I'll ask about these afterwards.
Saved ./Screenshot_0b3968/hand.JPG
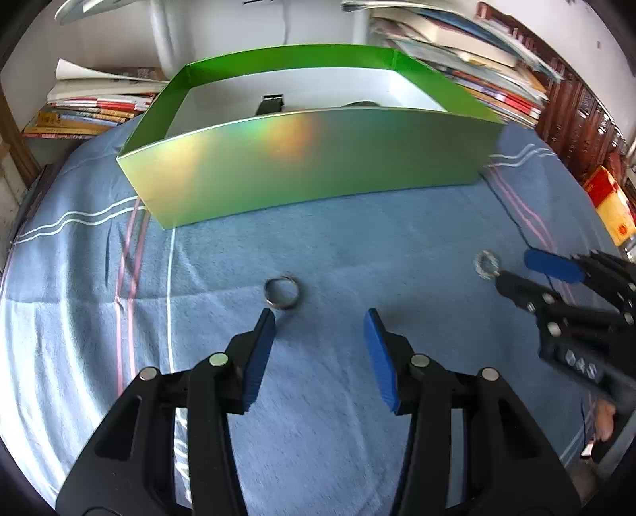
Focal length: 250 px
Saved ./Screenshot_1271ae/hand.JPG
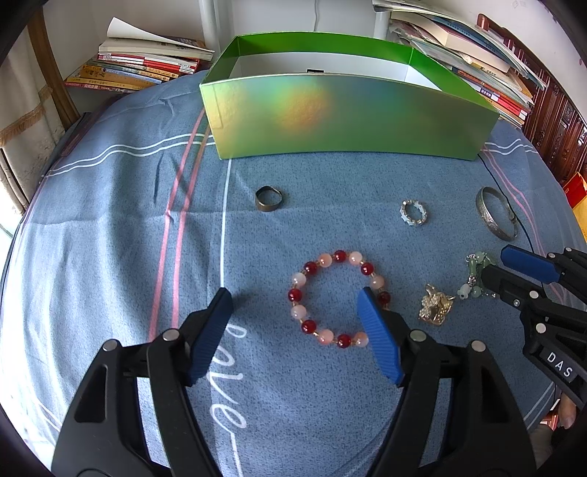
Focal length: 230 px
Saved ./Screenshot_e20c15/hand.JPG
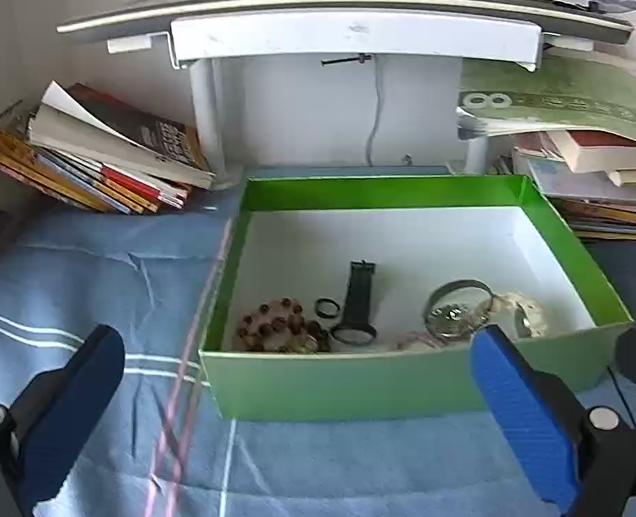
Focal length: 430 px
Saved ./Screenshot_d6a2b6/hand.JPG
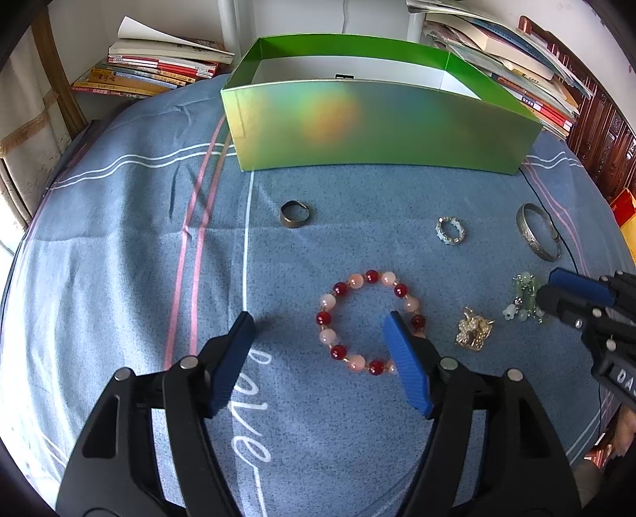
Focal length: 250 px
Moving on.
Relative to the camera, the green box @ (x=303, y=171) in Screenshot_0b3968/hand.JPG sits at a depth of 5.8in.
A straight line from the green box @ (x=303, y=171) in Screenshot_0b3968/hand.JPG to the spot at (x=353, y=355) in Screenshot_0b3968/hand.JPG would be 4.4in long.
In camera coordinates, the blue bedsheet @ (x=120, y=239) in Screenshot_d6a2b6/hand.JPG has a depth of 5.7in.
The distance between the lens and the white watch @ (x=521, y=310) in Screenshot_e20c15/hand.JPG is 11.7in.
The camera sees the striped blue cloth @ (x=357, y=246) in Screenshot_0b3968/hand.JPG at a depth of 6.2in.
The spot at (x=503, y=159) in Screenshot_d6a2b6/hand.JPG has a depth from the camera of 6.8in.
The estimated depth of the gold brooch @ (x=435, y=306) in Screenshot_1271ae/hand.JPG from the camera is 4.0in.
